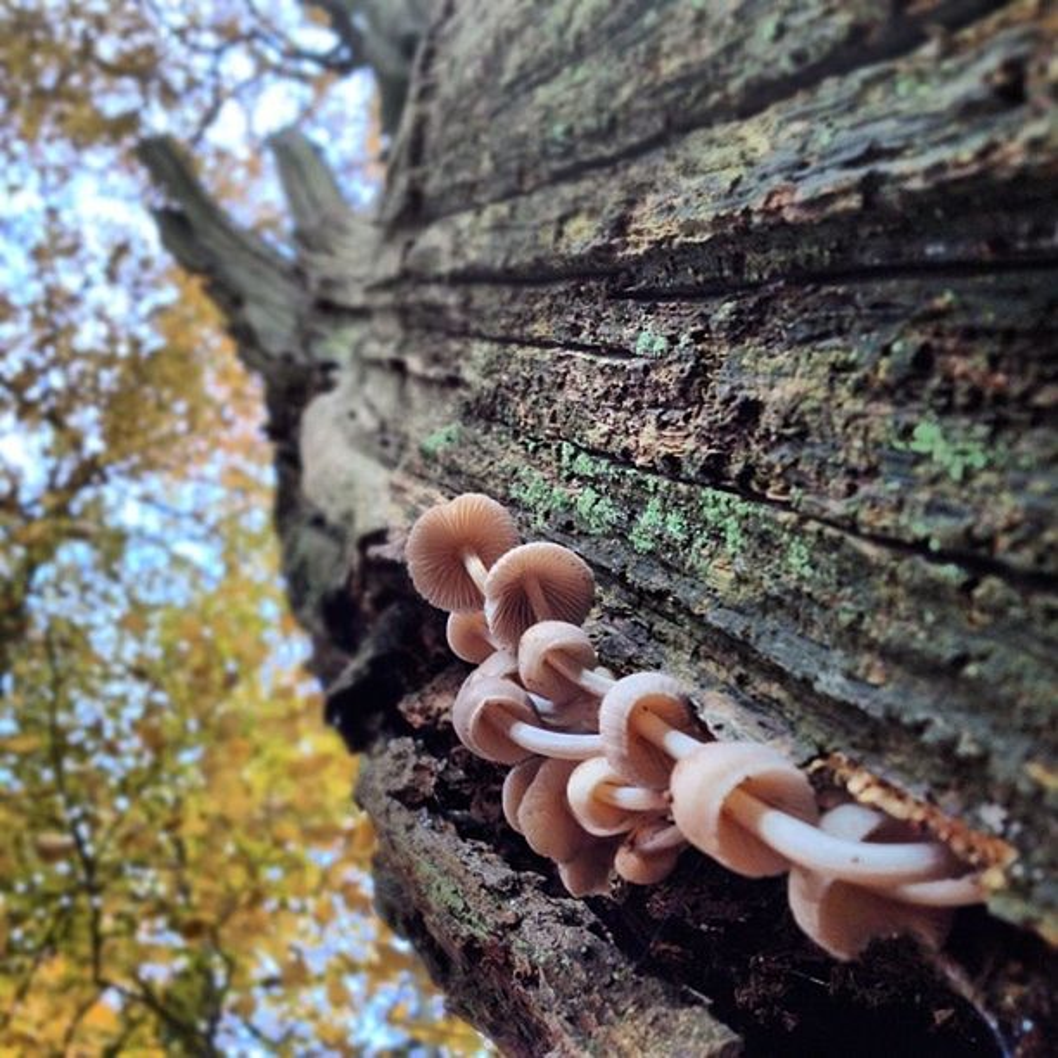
[request] From this vantage point, how far off is the mushroom near [778, 822]? Tell me briefly.
[reply] The camera is 28.4 cm from the mushroom near [778, 822].
[request] Could you estimate how far the mushroom cap near [853, 903] is from the camera? Tell me briefly.
[reply] It's 28.2 cm away.
[request] What depth would a depth sensor at the camera report for the mushroom cluster? Tell me briefly.
[reply] Its depth is about 30.9 cm.
[request] Along the viewing direction, how far away is the surface at [839, 97]? Tell me briefly.
[reply] Roughly 31.4 cm.
[request] Under 20 cm from the camera, the surface at [783, 716]? Reply YES or NO.
[reply] NO
